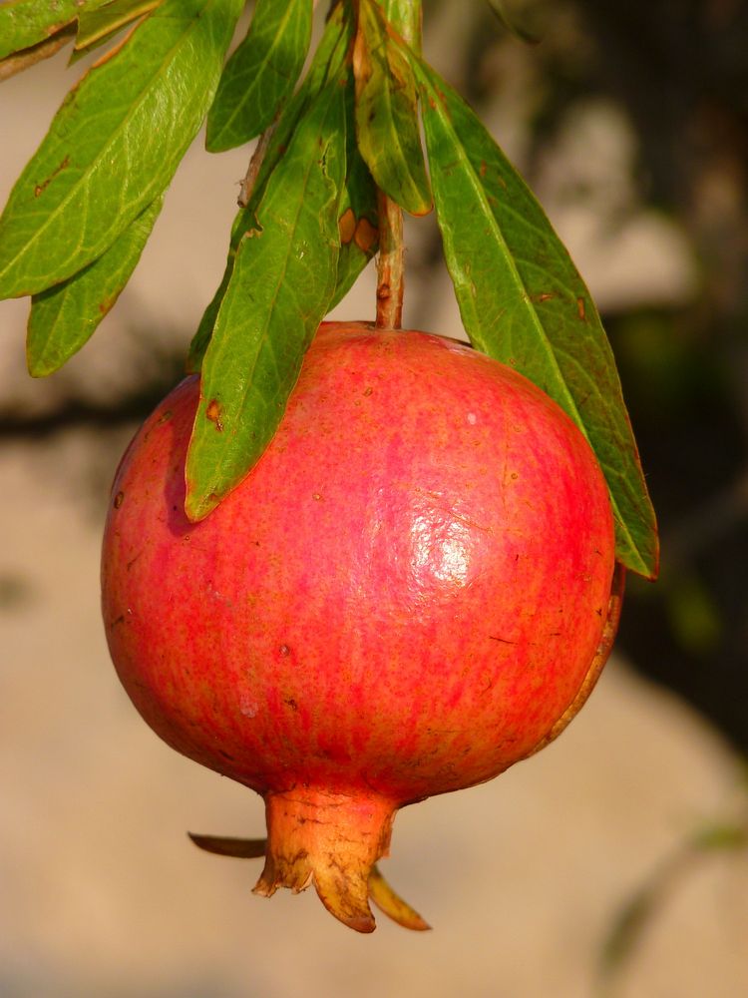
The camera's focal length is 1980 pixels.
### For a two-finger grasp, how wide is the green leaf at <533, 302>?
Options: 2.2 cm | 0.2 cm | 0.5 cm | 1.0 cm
2.2 cm

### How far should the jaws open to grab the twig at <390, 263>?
0.5 cm

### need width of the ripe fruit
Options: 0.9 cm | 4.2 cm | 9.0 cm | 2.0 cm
9.0 cm

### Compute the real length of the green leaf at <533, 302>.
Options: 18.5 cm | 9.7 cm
9.7 cm

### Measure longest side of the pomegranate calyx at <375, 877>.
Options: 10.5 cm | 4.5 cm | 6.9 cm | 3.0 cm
4.5 cm

